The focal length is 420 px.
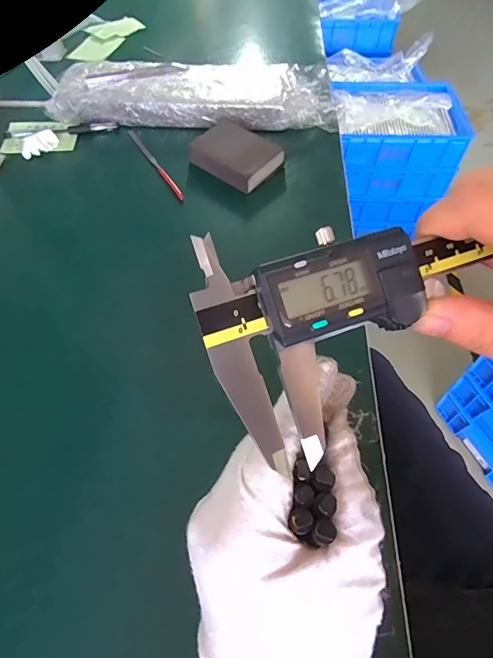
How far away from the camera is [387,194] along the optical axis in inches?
49.15

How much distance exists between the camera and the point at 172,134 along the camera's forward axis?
0.562 metres

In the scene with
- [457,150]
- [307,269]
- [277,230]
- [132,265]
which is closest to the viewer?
[307,269]

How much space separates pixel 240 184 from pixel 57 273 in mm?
273

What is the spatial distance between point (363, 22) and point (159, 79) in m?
1.226

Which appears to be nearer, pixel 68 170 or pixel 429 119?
pixel 68 170

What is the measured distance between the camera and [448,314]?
0.503 feet

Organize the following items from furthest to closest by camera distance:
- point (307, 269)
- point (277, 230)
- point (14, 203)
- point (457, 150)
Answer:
point (457, 150) > point (14, 203) > point (277, 230) > point (307, 269)

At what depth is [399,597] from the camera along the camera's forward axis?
272 mm

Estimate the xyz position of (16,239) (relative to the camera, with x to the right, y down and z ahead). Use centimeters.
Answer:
(-29.2, -11.3, 53.4)

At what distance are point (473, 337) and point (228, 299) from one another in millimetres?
92

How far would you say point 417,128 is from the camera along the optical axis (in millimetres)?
1122

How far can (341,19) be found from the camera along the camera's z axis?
4.674 feet

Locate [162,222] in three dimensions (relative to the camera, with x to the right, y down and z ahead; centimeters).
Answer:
(-11.9, -15.0, 59.4)

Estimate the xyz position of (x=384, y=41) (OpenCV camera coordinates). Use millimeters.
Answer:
(472, -984, 1440)

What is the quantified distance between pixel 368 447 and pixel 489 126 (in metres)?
1.952

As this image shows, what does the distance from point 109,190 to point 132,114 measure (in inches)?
3.91

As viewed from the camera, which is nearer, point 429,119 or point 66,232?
point 66,232

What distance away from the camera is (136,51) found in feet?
2.250

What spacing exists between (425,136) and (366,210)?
0.259 m

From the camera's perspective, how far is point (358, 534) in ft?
0.478

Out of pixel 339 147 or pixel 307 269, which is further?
pixel 339 147

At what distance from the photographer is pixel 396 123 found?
3.752 ft
